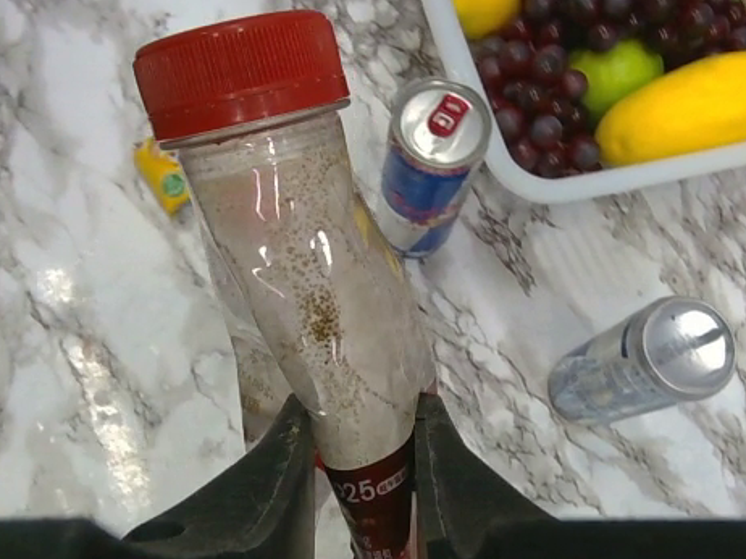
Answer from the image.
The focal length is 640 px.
When adding a border on one side to centre the bottle @ <243, 96>, which side is left without a border, left or right?
Right
If the bottle @ <243, 96> must end up exactly halfway across the photo, which way does it travel, left or right?
Right
